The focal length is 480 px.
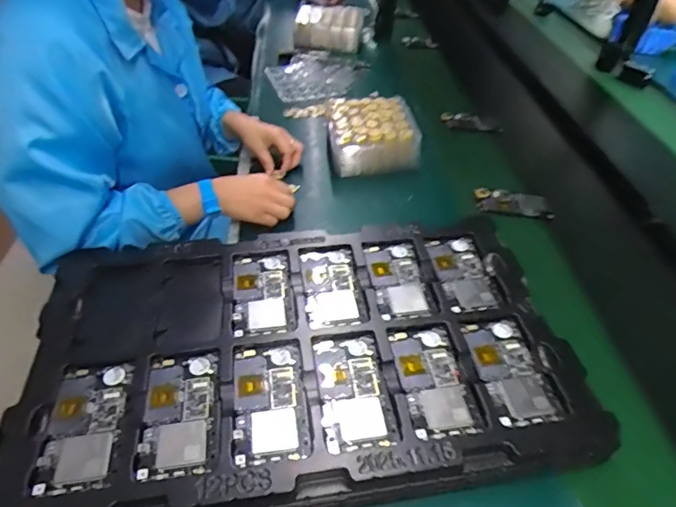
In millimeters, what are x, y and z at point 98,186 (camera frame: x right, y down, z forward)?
(-304, -86, 610)

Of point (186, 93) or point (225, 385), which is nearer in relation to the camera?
point (225, 385)

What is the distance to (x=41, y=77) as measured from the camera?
0.480 metres

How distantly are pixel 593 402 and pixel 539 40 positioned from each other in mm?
1242

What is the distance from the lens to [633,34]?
1261 millimetres

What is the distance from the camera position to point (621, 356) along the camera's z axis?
1.844 ft

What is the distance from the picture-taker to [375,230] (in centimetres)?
64.8

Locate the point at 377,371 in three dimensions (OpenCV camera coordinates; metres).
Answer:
(0.040, 0.122, 0.495)

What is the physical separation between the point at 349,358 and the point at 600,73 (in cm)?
116.4

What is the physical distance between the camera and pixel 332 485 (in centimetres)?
41.3

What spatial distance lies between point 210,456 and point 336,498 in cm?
11.6

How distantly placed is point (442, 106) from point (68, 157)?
0.690 metres

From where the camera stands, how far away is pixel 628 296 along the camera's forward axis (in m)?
0.600

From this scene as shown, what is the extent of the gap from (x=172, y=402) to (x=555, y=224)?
66.4 centimetres

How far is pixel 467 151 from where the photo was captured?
0.982 metres

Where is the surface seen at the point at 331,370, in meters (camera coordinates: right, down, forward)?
(-0.007, 0.121, 0.492)

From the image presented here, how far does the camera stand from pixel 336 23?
45.72 inches

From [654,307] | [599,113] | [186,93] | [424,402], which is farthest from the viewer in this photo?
[599,113]

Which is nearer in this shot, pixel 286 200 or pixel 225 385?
pixel 225 385

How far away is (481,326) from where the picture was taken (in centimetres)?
54.0

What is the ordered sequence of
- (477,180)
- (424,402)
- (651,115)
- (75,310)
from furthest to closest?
(651,115), (477,180), (75,310), (424,402)

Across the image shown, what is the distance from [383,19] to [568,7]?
0.853 m
